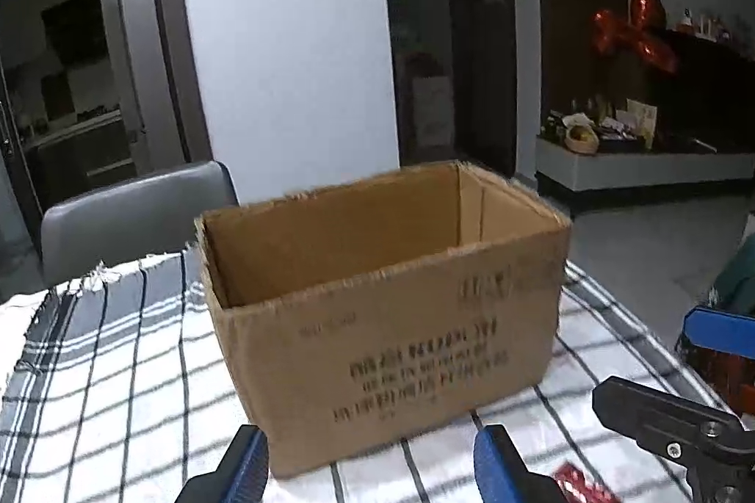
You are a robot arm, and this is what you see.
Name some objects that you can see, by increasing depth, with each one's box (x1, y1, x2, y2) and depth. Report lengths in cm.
1. cardboard box: [198, 162, 570, 477], 24.8 cm
2. gray chair: [41, 162, 236, 286], 66.2 cm
3. red foil balloon: [592, 9, 678, 74], 187.6 cm

